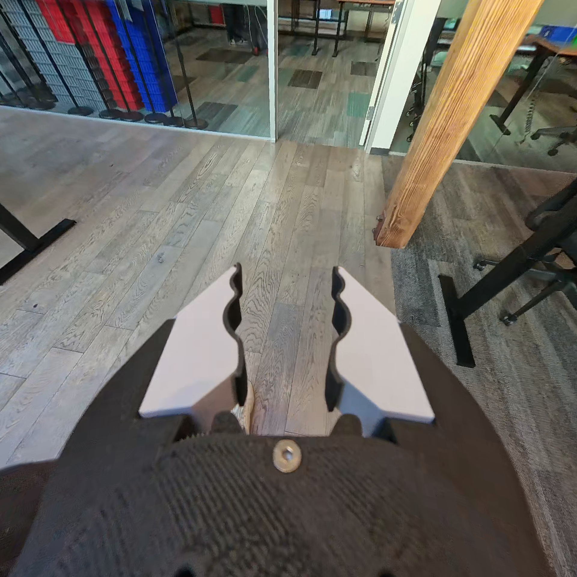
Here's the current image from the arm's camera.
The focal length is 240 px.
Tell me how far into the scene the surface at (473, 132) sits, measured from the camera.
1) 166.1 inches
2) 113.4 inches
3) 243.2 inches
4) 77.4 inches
2
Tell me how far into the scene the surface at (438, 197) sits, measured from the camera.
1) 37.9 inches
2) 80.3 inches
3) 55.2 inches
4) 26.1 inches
2
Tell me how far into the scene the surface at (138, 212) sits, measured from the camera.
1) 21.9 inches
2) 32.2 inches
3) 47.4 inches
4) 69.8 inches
4
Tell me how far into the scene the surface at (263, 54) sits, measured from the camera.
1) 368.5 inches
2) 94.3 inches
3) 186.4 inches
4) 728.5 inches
3
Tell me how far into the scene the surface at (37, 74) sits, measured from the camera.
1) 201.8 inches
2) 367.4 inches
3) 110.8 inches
3
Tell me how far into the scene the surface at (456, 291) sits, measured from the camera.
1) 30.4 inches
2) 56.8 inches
2
